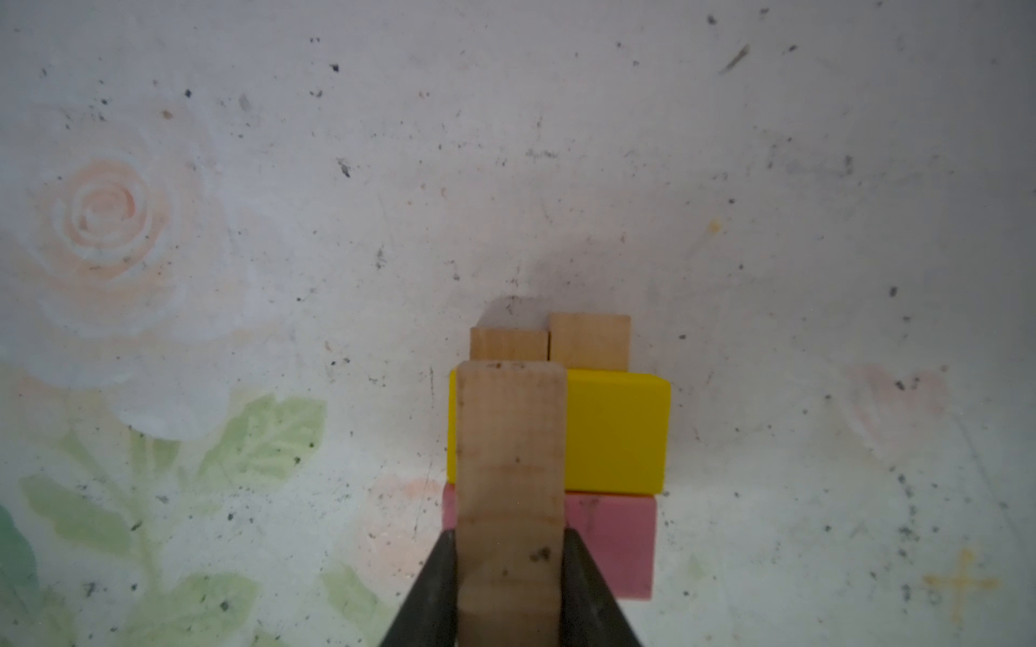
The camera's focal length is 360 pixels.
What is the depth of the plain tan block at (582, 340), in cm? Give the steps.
Physical size ≈ 2.4 cm
Edge pixels: (549, 339), (629, 343)
Size in pixels = √((629 − 549)² + (343 − 339)²) = 80 px
Distance from the camera = focal length × physical size / size in pixels = 360 × 2.4 / 80 = 10.8 cm
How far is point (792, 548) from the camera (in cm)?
13.0
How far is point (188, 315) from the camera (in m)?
0.129
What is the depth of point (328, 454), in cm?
13.2
